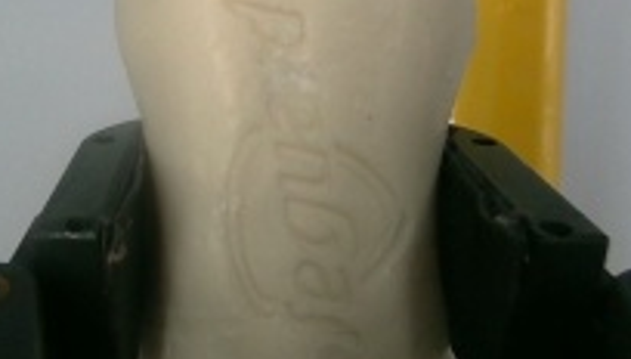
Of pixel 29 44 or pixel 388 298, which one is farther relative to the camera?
pixel 29 44

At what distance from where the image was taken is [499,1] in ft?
0.646

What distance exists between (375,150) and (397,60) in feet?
0.033

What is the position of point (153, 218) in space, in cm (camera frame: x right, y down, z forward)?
(-1.9, 0.4, 7.6)

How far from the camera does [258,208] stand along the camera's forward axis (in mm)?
69

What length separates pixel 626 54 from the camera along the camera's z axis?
8.97 inches

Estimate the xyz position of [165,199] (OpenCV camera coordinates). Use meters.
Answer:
(-0.017, 0.002, 0.074)

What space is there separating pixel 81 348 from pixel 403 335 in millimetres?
34

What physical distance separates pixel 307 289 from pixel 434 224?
21 mm

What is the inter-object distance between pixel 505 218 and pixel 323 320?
0.022 m

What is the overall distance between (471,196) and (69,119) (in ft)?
0.473

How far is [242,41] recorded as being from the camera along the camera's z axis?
6.9 cm

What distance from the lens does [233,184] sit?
6.9cm

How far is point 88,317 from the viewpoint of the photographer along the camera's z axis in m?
0.065

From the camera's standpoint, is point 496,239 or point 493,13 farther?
point 493,13

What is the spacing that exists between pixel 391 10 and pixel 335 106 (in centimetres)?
1.2

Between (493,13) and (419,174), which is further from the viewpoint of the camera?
(493,13)

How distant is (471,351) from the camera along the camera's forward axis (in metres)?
0.079

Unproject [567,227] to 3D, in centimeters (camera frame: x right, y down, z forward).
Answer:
(2.5, 0.5, 7.3)

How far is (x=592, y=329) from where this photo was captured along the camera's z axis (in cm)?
7.4

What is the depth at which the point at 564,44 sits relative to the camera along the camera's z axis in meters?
0.183
